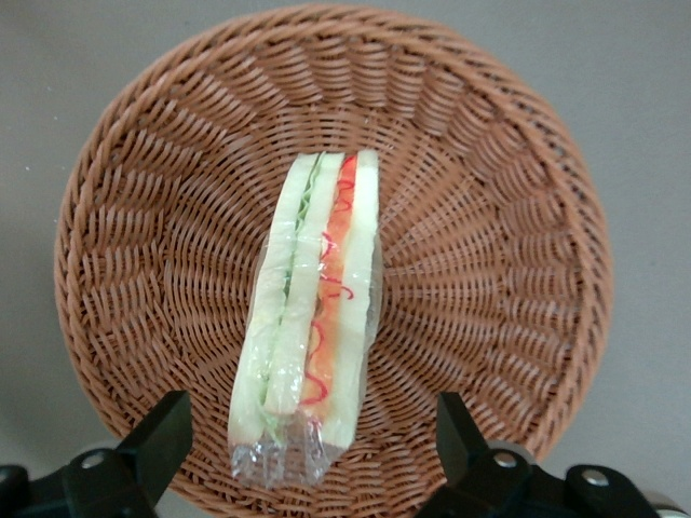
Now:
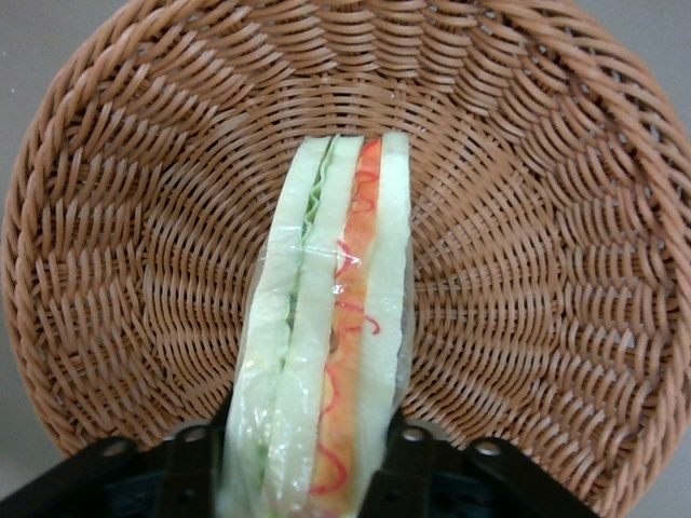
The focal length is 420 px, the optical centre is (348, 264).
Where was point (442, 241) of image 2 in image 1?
[408, 234]
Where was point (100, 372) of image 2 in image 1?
[130, 349]
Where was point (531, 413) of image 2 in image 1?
[486, 375]
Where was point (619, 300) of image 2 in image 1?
[545, 277]
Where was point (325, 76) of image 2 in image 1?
[313, 105]
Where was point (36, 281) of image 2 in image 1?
[82, 271]
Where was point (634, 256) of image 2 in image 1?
[552, 242]
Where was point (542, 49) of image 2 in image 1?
[474, 88]
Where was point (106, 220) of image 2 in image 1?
[136, 223]
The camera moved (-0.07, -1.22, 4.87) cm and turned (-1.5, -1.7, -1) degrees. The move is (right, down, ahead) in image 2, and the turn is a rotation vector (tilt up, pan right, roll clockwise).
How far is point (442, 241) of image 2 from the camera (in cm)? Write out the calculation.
Same point in image 1: (408, 234)
Lens distortion: small
With the camera's turn undone = (408, 234) rotated by (1.5, 1.7, 1) degrees = (422, 224)
Parallax in x = 422 - 442 = -20 px
Pixels from centre = 422 - 348 = 74 px
Depth = (focal length × move right - pixels from centre × move ahead) / parallax = (420 × (-0.07) - 74 × 4.87) / (-20) = (-29.4 - 360.38) / (-20) = -389.78 / (-20) = 19.5 cm
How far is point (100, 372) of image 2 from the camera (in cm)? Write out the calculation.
Same point in image 1: (130, 349)
Lens distortion: small
With the camera's turn undone = (130, 349) rotated by (1.5, 1.7, 1) degrees = (145, 333)
Parallax in x = 145 - 100 = 45 px
Pixels from centre = 145 - 348 = -203 px
Depth = (focal length × move right - pixels from centre × move ahead) / parallax = (420 × (-0.07) - (-203) × 4.87) / 45 = (-29.4 - (-988.61)) / 45 = 959.21 / 45 = 21.3 cm
